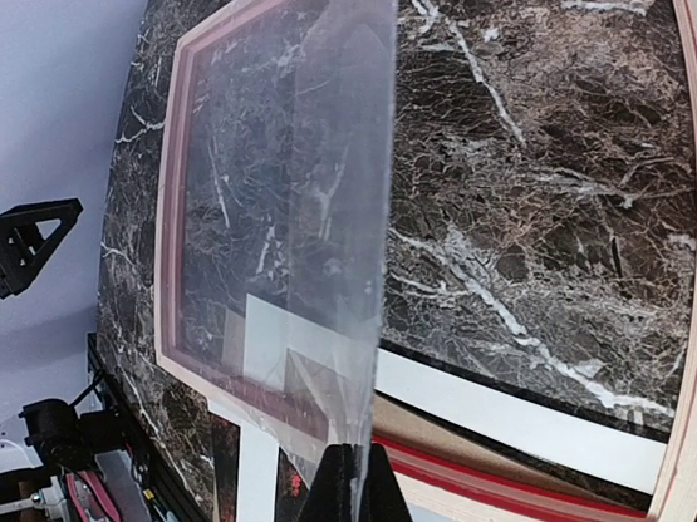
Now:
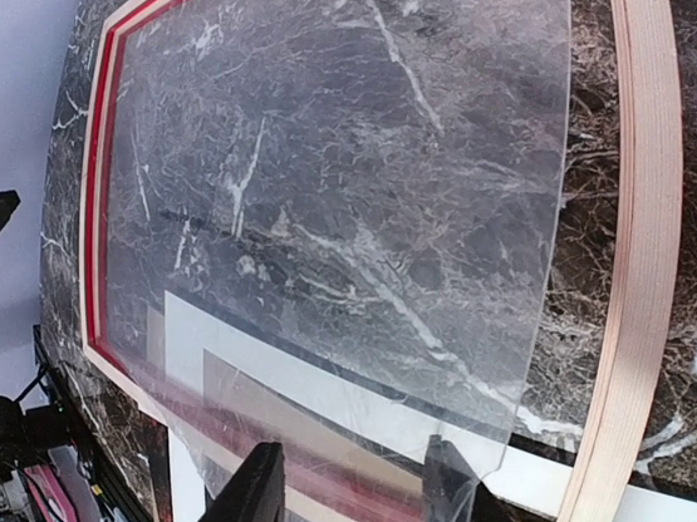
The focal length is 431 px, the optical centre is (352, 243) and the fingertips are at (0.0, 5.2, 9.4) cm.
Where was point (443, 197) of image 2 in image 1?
[527, 200]
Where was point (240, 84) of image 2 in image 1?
[326, 100]
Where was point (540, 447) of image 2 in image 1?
[613, 420]
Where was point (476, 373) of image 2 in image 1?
[556, 355]
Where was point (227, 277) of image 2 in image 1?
[314, 279]
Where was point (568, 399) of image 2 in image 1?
[637, 375]
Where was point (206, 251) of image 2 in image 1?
[291, 255]
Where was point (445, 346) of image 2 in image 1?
[529, 332]
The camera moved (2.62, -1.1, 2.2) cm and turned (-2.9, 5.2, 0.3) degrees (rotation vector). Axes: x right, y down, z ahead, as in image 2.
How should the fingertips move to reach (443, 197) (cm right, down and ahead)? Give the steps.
Match in image 1: (527, 200)
Lens distortion: too large to triangulate
Depth by eye: about 16.9 cm
Right of the camera = (x - centre x) * depth / focal length = (443 - 352) * 16.9 / 431 = 3.6 cm
Down from the camera = (y - centre y) * depth / focal length = (197 - 243) * 16.9 / 431 = -1.8 cm
From the fingertips = (right, down, depth) - fingertips = (3.6, -1.8, 16.9) - (0.0, 5.2, 9.4) = (3.6, -7.0, 7.5) cm
Between the fingers? no
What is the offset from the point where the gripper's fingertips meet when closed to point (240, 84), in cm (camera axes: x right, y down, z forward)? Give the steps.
Match in image 1: (326, 100)
Lens distortion: too large to triangulate
Depth by eye: about 24.0 cm
Right of the camera: about -6.7 cm
Down from the camera: about -9.5 cm
From the fingertips = (right, down, depth) - fingertips = (-6.7, -9.5, 24.0) - (0.0, 5.2, 9.4) = (-6.7, -14.7, 14.6) cm
Between the fingers? no
